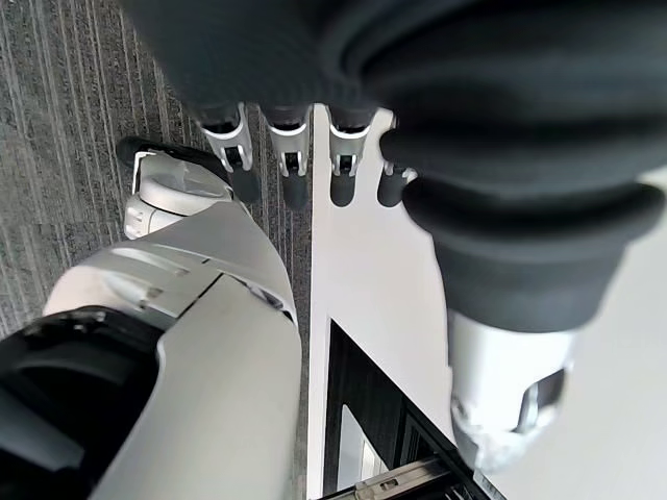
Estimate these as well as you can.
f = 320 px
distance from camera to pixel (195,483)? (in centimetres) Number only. 8.3
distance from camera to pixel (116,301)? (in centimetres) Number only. 11.8
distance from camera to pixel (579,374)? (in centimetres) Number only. 20.6
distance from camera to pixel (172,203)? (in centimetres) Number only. 37.7
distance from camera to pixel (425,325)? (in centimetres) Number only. 35.4
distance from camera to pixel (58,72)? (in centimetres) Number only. 47.9
